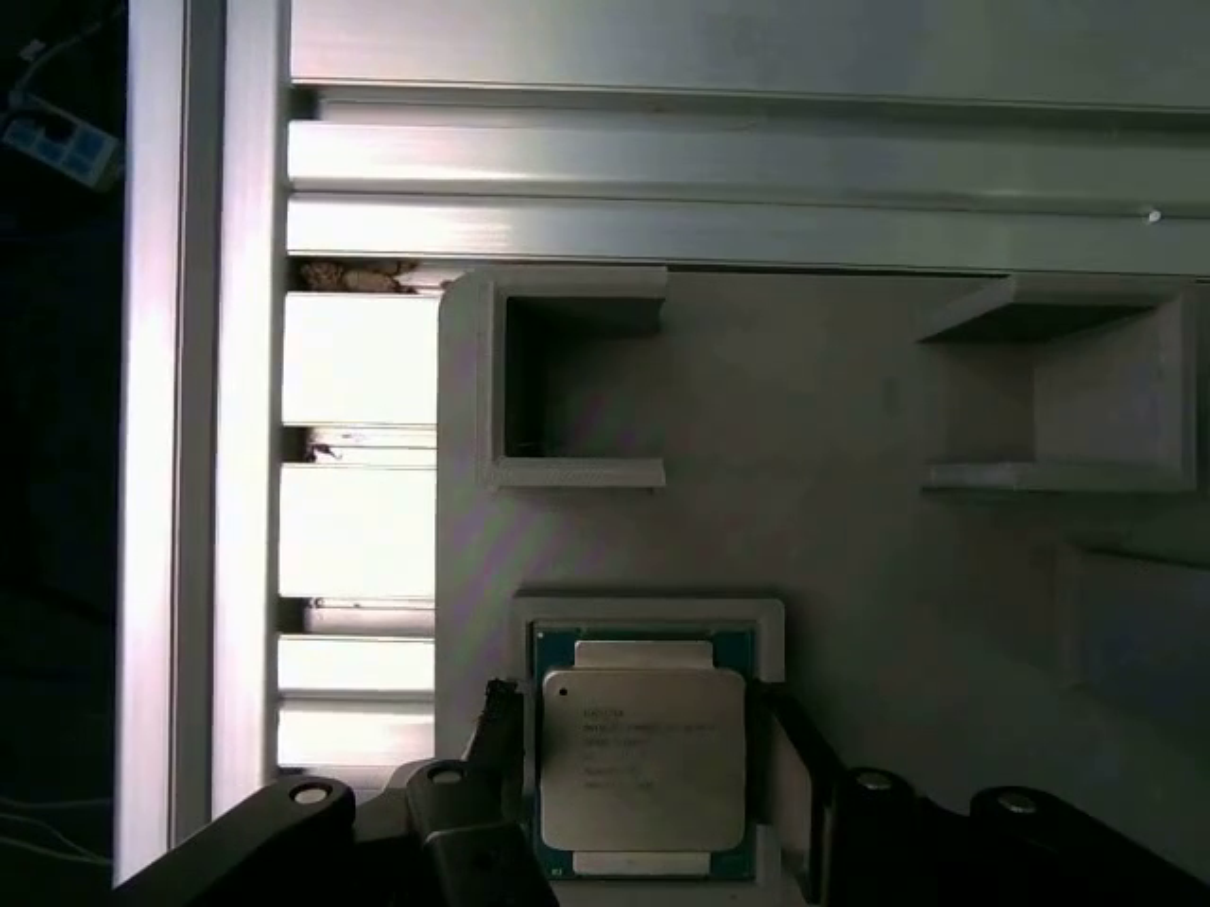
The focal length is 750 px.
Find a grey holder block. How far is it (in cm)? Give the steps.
Location: (1072, 369)
Edges: (950, 385), (1195, 385)
Span in the image = 1195 − 950 = 245 px
Real span ≈ 4.6 cm
Distance from the camera = focal length × real span / span in the image = 750 × 4.6 / 245 = 14.1 cm
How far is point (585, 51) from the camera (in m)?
0.172
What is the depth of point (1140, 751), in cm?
16.9
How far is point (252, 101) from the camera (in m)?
0.172
